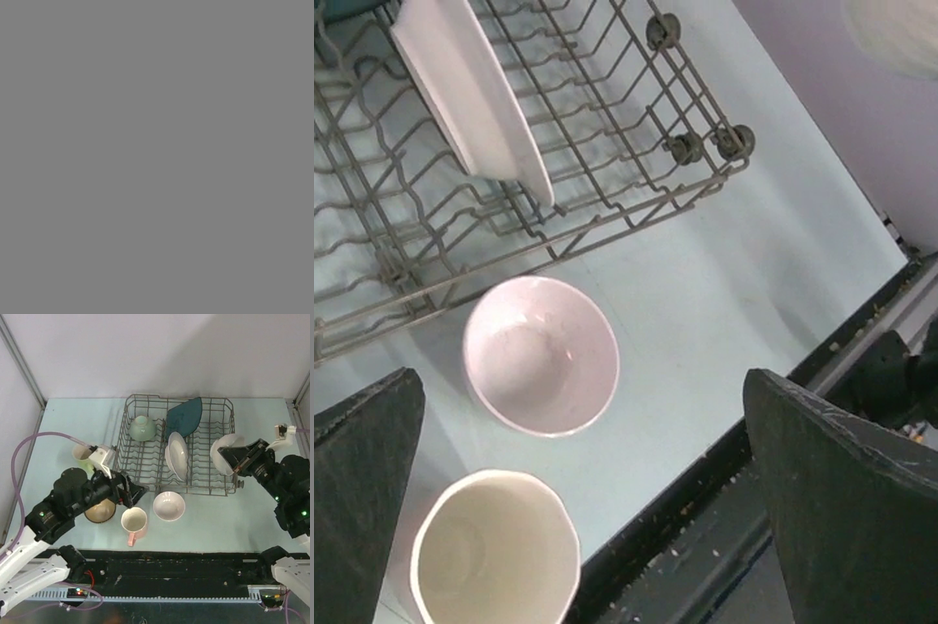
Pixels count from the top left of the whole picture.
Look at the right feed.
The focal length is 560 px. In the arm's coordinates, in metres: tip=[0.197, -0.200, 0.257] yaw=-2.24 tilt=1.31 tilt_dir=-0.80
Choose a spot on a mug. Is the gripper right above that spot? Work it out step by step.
Mug: at (494, 565)
Going straight down, the gripper lands at: (411, 478)
Offset right in the image ~ 0.050 m
Offset up in the image ~ -0.051 m
Image right, in the arm's axes = (cos(yaw), sin(yaw)) = (cos(-2.24), sin(-2.24)) = (-0.620, -0.784)
Image up, in the arm's axes = (-sin(yaw), cos(yaw)) = (0.784, -0.620)
Move = offset right * image right + offset up * image up = 0.050 * (-0.620, -0.784) + (-0.051) * (0.784, -0.620) = (-0.071, -0.008) m
New position = tip + move = (0.197, -0.200) + (-0.071, -0.008) = (0.126, -0.208) m
Length of the move = sqrt((-0.071)**2 + (-0.008)**2) = 0.071 m
Lined up (within 0.02 m)? 0.071 >= 0.02, so no
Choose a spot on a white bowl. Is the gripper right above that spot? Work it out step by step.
White bowl: at (539, 355)
Going straight down, the gripper lands at: (411, 478)
Offset right in the image ~ 0.082 m
Offset up in the image ~ 0.093 m
Image right, in the arm's axes = (cos(yaw), sin(yaw)) = (cos(-2.24), sin(-2.24)) = (-0.620, -0.784)
Image up, in the arm's axes = (-sin(yaw), cos(yaw)) = (0.784, -0.620)
Move = offset right * image right + offset up * image up = 0.082 * (-0.620, -0.784) + 0.093 * (0.784, -0.620) = (0.022, -0.122) m
New position = tip + move = (0.197, -0.200) + (0.022, -0.122) = (0.219, -0.322) m
Length of the move = sqrt(0.022**2 + (-0.122)**2) = 0.124 m
Lined up (within 0.02 m)? 0.124 >= 0.02, so no
